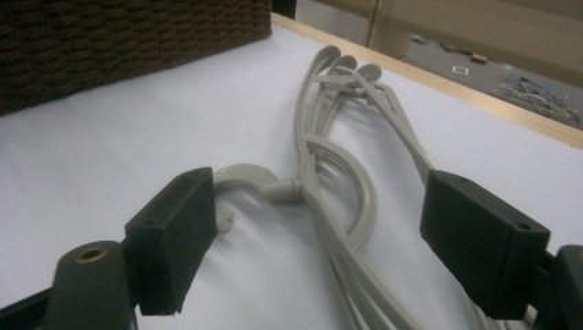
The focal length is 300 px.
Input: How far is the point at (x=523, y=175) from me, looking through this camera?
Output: Approximately 28.6 cm.
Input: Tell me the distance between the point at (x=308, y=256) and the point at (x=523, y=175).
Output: They're about 23.1 cm apart.
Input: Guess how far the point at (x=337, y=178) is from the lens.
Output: Close to 26.7 cm.
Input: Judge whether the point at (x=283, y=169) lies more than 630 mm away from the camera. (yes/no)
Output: no
